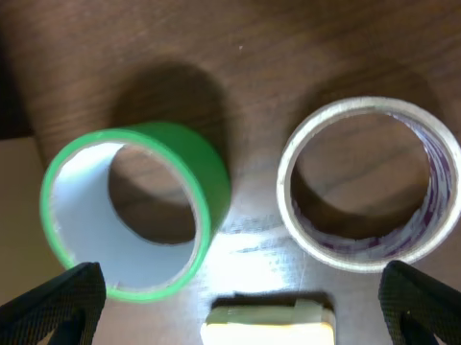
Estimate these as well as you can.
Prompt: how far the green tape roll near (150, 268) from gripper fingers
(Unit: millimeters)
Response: 103 millimeters

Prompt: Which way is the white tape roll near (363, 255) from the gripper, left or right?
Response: right

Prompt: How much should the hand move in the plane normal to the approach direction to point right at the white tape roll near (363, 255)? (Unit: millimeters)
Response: right by 68 millimeters, then down by 43 millimeters

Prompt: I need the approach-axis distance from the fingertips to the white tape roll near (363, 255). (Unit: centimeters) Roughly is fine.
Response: 7 centimeters

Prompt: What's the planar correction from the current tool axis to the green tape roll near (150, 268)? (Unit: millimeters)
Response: left by 53 millimeters, then down by 56 millimeters

